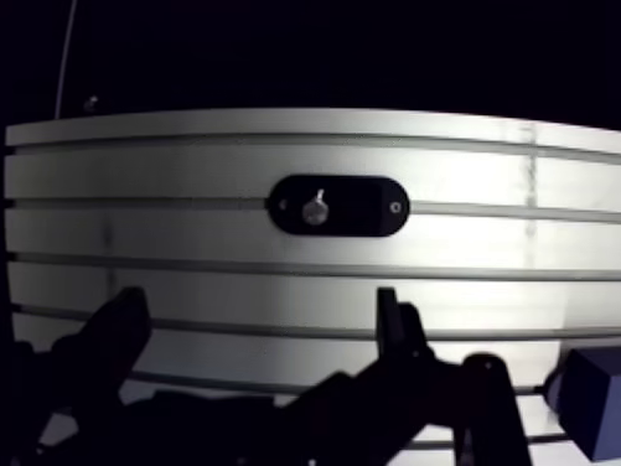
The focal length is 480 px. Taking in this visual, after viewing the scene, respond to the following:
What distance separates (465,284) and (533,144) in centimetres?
12.4

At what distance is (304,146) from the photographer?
356 mm

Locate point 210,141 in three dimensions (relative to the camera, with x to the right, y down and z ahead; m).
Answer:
(-0.080, -0.072, 0.368)

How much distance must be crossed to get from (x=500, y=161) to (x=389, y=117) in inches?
3.63

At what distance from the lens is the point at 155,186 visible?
370 mm

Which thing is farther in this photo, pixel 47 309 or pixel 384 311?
pixel 47 309

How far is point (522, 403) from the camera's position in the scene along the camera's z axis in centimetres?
35.6

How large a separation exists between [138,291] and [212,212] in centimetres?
20.7

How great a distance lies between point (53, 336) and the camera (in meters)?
0.390

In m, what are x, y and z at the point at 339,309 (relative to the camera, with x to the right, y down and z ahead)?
(0.022, 0.058, 0.362)

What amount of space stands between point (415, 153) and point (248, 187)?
0.130 meters

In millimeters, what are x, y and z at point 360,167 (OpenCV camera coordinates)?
(37, -49, 354)

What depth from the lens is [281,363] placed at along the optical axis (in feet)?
1.215

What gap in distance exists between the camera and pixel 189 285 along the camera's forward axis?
0.374 m

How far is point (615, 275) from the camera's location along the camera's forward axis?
347mm

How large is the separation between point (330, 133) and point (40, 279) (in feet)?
0.956

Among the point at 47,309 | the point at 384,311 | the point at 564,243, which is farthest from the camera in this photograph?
the point at 47,309

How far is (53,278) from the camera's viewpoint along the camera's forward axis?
0.385m

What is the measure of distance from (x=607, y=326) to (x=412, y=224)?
0.197 metres

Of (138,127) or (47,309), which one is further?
(47,309)

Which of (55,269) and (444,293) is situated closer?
(444,293)

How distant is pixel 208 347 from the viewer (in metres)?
0.375

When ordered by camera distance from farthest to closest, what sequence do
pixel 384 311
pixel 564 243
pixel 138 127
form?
pixel 138 127 → pixel 564 243 → pixel 384 311
